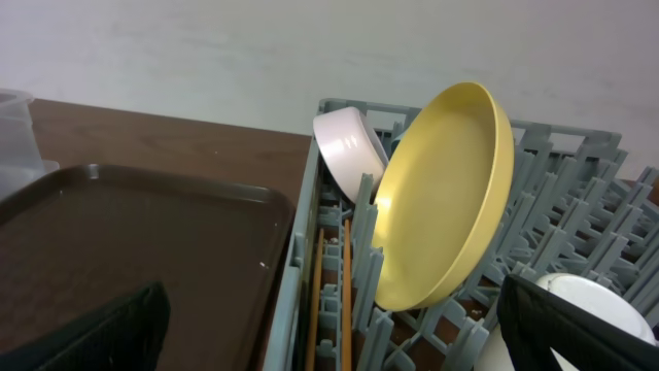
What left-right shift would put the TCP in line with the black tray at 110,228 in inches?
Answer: 9.0 inches left
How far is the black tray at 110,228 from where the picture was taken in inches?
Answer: 13.7 inches
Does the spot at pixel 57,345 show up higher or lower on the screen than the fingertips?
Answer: lower
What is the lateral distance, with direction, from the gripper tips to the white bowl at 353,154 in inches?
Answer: 1.0 inches right
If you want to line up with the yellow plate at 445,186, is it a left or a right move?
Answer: right
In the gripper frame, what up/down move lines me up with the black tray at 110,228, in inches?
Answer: 4.5 inches down
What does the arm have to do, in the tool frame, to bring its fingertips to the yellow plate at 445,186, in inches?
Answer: 3.8 inches right, then 1.8 inches down, then 7.1 inches forward
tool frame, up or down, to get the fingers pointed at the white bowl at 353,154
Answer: down
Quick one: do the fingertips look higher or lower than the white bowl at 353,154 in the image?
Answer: lower
